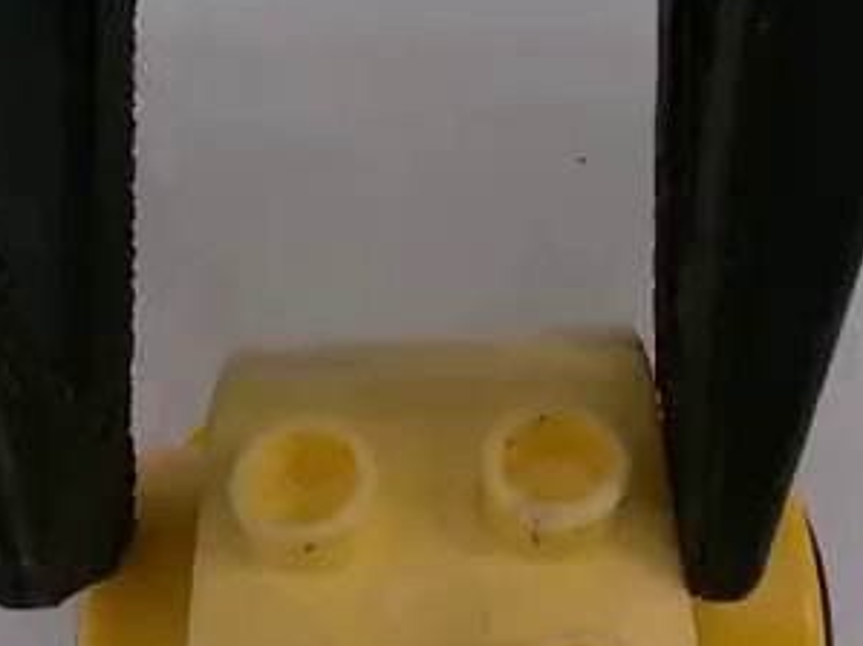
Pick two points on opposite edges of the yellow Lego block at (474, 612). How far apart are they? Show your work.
Physical size ≈ 3.3 cm
Edges: (190, 611), (690, 614)
Size in the image = sqrt((690 - 190)^2 + (614 - 611)^2) = 500 px
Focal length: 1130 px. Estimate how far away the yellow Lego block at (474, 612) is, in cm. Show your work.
Depth = focal length * physical size / size in the image = 1130 * 3.3 / 500 = 7.5 cm
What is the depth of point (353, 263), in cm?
14.5
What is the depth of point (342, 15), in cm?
17.3
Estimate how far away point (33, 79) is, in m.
0.081
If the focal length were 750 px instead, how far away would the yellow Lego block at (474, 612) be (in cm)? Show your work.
Depth = focal length * physical size / size in the image = 750 * 3.3 / 500 = 5.0 cm
